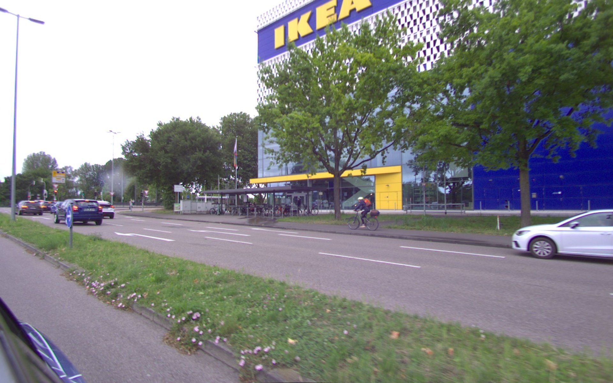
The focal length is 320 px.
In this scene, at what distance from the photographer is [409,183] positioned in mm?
36369

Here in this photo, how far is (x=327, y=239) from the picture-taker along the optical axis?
1348 cm

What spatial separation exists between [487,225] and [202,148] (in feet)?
96.5

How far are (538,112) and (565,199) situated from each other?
18.7 meters

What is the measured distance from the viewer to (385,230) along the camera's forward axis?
698 inches

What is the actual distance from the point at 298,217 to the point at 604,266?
76.5ft

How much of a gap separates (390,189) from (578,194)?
17.1 m

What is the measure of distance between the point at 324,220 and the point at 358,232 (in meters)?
8.52

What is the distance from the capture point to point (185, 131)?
124 ft

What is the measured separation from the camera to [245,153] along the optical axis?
215 ft

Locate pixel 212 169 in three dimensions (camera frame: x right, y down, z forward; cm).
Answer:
(-1217, -268, 4320)

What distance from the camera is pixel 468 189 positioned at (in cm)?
3237

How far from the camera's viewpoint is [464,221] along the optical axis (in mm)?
19507

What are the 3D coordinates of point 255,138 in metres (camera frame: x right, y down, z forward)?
(-9.95, -10.87, 68.31)

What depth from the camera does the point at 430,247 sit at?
36.0 feet

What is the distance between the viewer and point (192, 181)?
119 feet

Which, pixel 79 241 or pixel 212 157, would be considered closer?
pixel 79 241

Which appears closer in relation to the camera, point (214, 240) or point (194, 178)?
point (214, 240)

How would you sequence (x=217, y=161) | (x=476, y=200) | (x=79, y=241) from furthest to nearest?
(x=217, y=161)
(x=476, y=200)
(x=79, y=241)

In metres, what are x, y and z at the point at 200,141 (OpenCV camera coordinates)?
(-11.66, -5.48, 36.53)

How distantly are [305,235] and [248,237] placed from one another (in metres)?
3.18

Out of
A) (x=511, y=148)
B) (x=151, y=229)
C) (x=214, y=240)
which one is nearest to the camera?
(x=214, y=240)

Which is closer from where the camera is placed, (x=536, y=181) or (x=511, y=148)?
(x=511, y=148)
